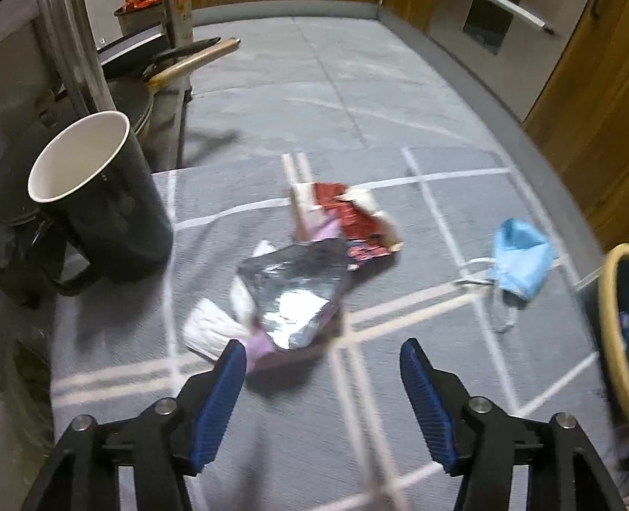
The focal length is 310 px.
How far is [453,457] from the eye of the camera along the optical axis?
0.054 metres

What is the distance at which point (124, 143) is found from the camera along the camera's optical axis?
14.5cm

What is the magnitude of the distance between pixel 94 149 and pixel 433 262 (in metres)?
0.282

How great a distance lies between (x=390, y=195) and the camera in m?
0.285

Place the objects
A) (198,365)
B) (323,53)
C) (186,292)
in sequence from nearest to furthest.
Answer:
1. (198,365)
2. (186,292)
3. (323,53)

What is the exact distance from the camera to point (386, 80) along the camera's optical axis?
0.855 metres

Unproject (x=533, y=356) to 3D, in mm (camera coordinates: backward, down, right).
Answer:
(-209, 87, 194)

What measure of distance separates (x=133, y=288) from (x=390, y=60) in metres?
1.137

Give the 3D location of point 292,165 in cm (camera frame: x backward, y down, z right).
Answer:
(-29.2, -8.8, -2.2)

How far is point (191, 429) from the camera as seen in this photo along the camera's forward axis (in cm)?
6.6

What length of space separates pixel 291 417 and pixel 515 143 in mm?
867

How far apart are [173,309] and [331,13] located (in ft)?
5.216

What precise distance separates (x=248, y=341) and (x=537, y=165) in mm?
809

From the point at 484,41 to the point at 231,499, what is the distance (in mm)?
1114

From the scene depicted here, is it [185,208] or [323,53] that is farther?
[323,53]

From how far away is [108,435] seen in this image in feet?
0.198

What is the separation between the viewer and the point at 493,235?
10.68 inches

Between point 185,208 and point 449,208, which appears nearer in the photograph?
point 185,208

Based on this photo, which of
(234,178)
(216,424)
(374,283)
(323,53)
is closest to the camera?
(216,424)

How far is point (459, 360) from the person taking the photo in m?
0.209

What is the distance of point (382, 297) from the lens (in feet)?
0.764

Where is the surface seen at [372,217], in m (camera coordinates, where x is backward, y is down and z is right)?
(-0.231, -0.030, 0.044)

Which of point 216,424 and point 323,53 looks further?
point 323,53
